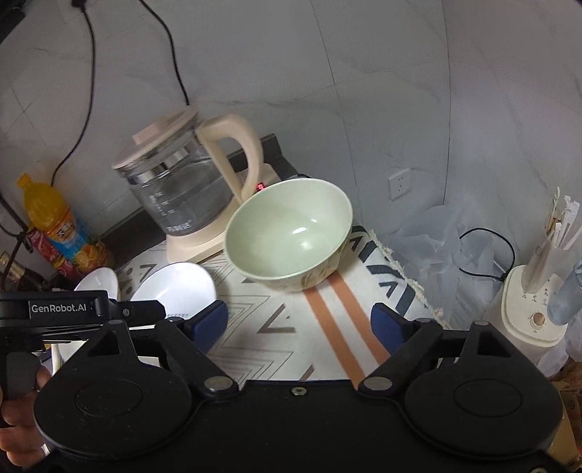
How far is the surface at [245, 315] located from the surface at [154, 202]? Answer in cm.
18.8 cm
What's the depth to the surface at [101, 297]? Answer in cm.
13.2 cm
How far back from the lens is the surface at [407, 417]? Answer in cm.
4.4 cm
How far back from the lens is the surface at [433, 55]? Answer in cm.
51.9 cm
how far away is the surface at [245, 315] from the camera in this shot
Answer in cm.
31.3 cm
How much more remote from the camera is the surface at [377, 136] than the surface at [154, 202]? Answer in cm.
31.0 cm
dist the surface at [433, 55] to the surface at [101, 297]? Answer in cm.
80.1 cm
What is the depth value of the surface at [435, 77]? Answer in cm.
56.9 cm
